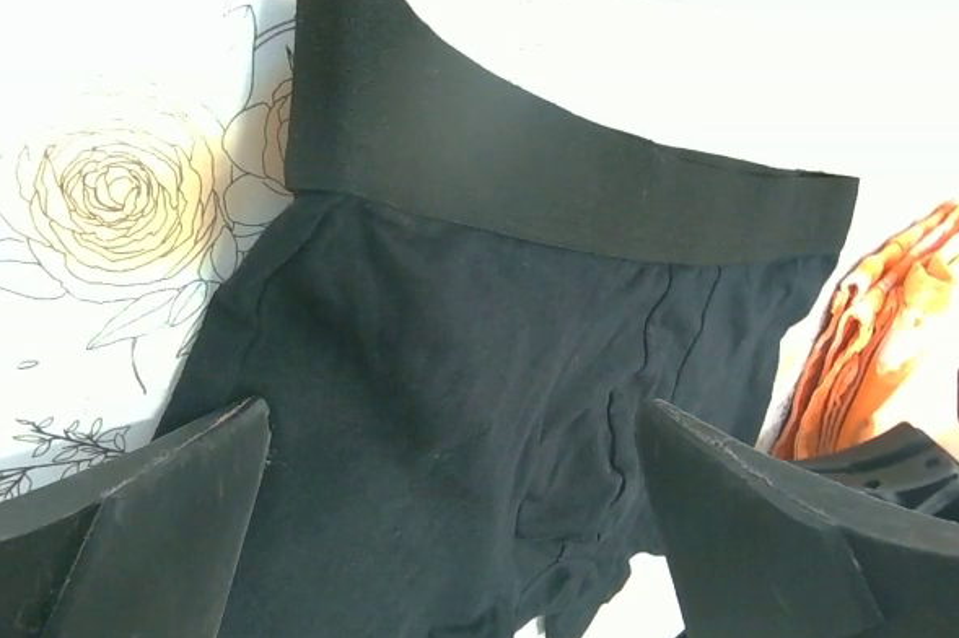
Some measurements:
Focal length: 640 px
For the fingers to line up with the orange cloth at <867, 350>, the hand should shift 27.3 centimetres to the right.
To line the gripper up with the underwear at <490, 272>, it needs to move 1.1 centimetres to the right.
Ignoring sideways offset, the orange cloth is ahead of the fingertips along the approach axis by 18.0 centimetres.
The remaining forward travel before the fingers are even with the underwear at <490, 272> is 4.4 centimetres.
